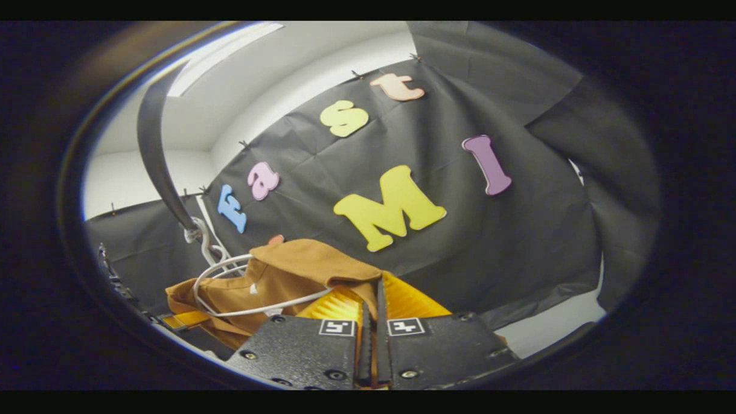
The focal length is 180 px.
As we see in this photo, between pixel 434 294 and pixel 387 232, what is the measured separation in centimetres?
44.4

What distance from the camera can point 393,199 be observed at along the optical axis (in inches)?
27.44

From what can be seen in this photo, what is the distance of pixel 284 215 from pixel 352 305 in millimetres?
821

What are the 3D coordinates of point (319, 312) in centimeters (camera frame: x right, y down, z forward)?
(-2.8, 6.7, 8.4)

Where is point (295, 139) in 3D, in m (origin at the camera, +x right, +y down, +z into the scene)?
(-0.332, -0.359, 0.739)

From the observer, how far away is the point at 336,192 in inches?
29.77

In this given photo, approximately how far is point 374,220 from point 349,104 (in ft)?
1.89

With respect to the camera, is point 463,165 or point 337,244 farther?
point 337,244

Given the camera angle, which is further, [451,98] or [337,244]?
[337,244]

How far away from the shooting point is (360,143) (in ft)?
2.23

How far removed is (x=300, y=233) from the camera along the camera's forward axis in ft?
2.72

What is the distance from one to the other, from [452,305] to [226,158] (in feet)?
5.10

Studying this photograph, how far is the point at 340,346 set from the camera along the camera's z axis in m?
0.05

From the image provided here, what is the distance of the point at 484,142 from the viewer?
546 millimetres

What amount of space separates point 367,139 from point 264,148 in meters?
0.53

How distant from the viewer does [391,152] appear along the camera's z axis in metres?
0.66

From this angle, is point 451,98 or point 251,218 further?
point 251,218

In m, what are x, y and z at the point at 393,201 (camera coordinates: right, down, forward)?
(0.099, -0.023, 0.699)

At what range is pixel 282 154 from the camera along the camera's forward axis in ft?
2.52

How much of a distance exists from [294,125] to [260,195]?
41.4cm

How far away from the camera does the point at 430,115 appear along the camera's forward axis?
1.914ft
